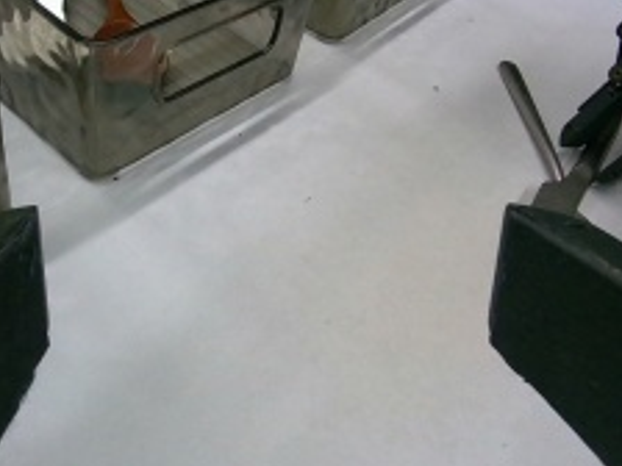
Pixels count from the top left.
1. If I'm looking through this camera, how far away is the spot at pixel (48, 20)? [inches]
roughly 8.6 inches
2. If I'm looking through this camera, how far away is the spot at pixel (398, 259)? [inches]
roughly 11.2 inches
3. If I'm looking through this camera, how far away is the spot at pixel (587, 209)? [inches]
roughly 13.5 inches
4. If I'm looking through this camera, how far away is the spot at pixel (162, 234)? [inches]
roughly 10.2 inches
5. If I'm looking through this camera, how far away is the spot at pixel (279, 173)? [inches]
roughly 11.9 inches
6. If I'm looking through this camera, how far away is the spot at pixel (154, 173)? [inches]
roughly 11.0 inches
